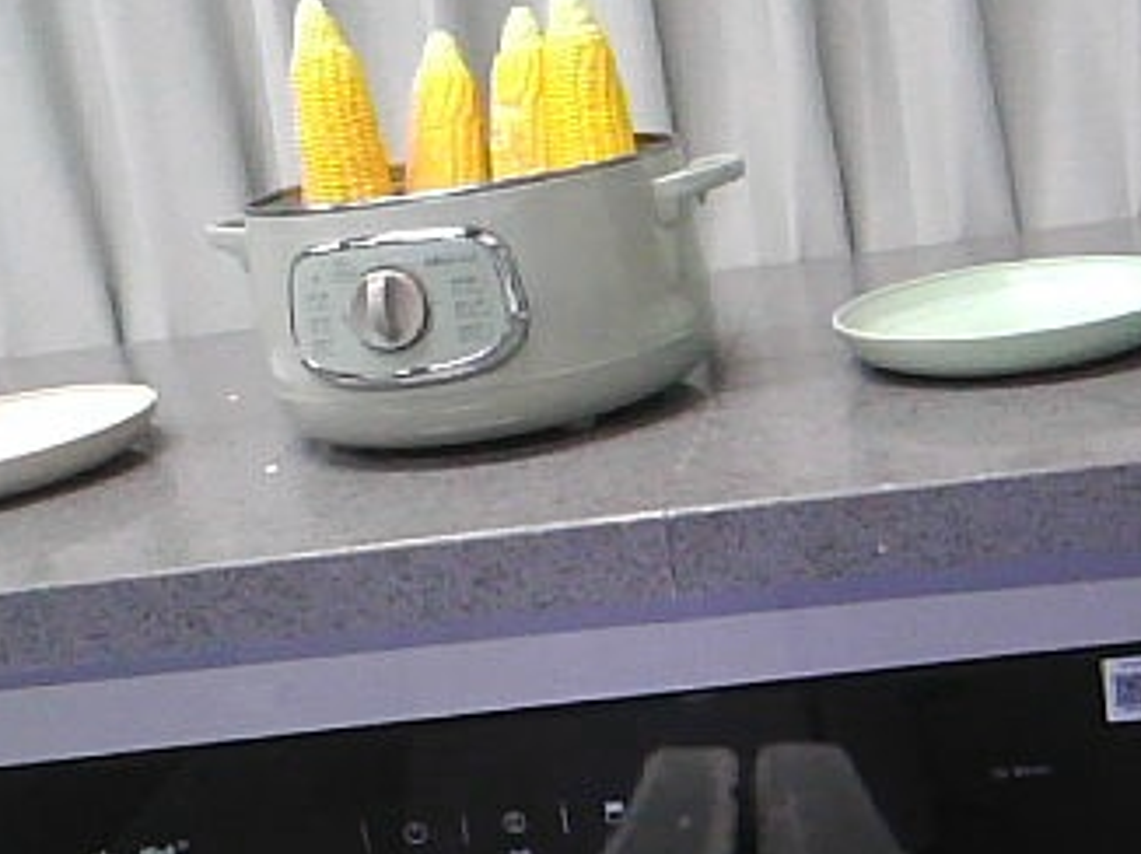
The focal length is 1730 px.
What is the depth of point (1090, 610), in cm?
76.1
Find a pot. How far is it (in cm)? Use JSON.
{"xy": [533, 302], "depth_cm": 85.6}
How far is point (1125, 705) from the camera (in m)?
0.773
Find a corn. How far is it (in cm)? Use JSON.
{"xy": [341, 138], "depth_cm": 96.3}
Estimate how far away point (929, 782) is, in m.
0.791
